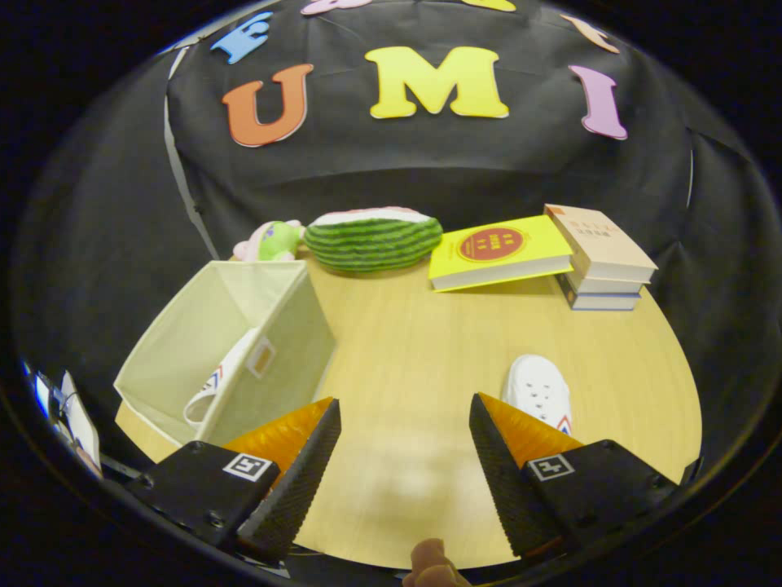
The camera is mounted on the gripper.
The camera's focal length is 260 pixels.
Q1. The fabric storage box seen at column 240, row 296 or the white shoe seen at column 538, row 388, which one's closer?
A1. the white shoe

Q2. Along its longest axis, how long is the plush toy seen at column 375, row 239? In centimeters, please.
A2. 28.2 cm

